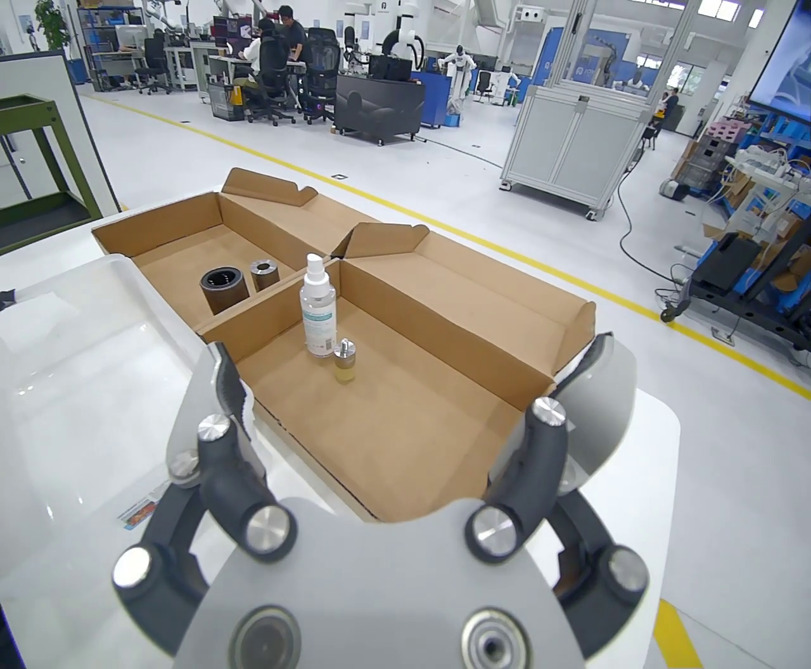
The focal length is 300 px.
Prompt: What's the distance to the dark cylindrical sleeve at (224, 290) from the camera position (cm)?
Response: In this image, the depth of the dark cylindrical sleeve at (224, 290) is roughly 37.2 cm.

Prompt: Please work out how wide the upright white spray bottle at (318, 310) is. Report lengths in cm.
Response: For the upright white spray bottle at (318, 310), the width is 3.9 cm.

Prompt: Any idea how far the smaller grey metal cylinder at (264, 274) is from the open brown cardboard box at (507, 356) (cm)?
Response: The real-world distance between the smaller grey metal cylinder at (264, 274) and the open brown cardboard box at (507, 356) is approximately 34.4 cm.

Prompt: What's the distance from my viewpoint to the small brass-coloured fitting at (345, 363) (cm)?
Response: From the lens, the small brass-coloured fitting at (345, 363) is about 35.6 cm away.

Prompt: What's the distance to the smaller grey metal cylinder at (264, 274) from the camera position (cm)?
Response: The camera is separated from the smaller grey metal cylinder at (264, 274) by 43.1 cm.

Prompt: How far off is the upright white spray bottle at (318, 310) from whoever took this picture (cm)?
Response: In camera coordinates, the upright white spray bottle at (318, 310) has a depth of 34.4 cm.

